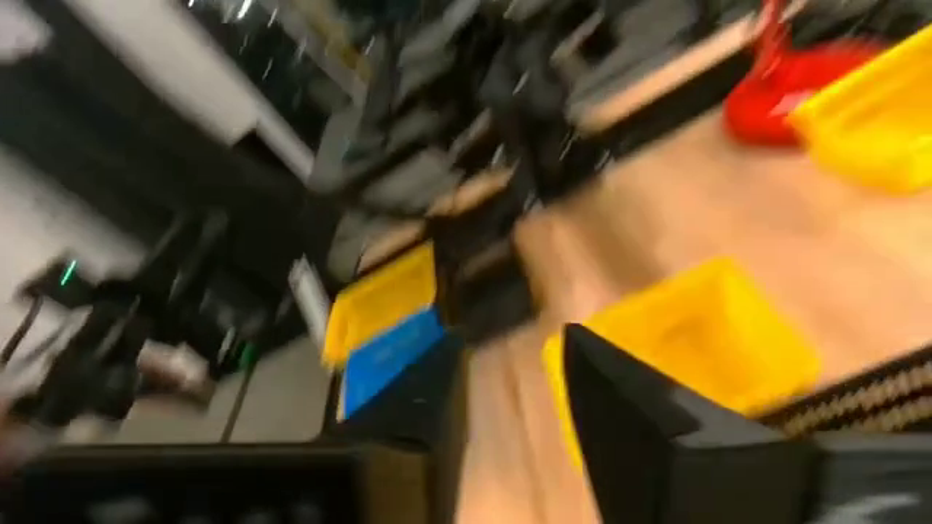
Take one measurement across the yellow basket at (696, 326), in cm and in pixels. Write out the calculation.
Physical size ≈ 12.3 cm
Edge pixels: (649, 288), (810, 386)
Size in the image = √((810 - 649)² + (386 - 288)²) = 188 px
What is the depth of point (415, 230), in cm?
76.2
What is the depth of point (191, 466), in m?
0.035
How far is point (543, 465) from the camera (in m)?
0.375
